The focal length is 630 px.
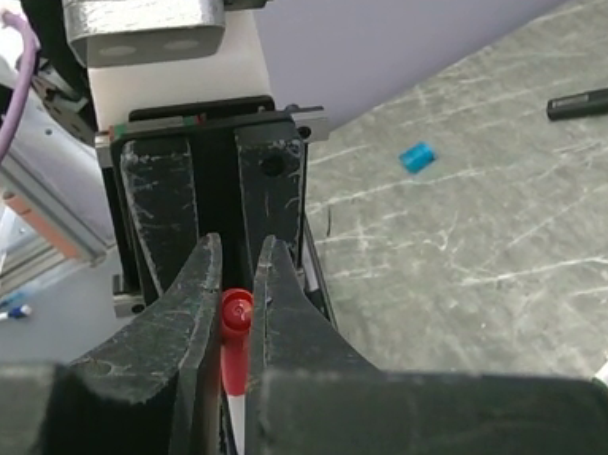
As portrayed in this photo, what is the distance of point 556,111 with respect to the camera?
2.018 feet

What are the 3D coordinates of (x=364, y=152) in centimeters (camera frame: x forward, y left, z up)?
(73.4, -7.0, 8.8)

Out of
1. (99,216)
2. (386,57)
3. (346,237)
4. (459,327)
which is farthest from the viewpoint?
(99,216)

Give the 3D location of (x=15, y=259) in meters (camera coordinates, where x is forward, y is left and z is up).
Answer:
(0.985, 0.466, -0.052)

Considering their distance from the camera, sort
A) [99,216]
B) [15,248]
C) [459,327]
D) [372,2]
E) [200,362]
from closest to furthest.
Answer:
[200,362]
[459,327]
[372,2]
[99,216]
[15,248]

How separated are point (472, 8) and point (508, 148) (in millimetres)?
224

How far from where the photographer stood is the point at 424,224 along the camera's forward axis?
61.7 centimetres

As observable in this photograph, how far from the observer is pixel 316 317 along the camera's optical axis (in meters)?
0.097

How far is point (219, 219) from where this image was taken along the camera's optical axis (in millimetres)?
215

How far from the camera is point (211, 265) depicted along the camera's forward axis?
12.2 cm

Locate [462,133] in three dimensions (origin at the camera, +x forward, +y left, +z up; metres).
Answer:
(0.674, -0.169, 0.101)

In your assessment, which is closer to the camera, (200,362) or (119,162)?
(200,362)

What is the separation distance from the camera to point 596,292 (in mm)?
489

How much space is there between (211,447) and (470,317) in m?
0.471

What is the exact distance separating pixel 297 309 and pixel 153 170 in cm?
10.5

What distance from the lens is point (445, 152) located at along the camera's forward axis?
66.7 centimetres

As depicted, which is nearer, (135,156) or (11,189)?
(135,156)

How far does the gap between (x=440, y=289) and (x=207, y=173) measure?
15.39 inches

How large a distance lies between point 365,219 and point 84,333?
0.376 m

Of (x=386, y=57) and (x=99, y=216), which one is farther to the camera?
(x=99, y=216)

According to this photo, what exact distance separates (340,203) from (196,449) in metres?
0.633

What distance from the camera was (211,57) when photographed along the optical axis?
20.0 centimetres

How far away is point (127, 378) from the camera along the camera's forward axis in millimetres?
72
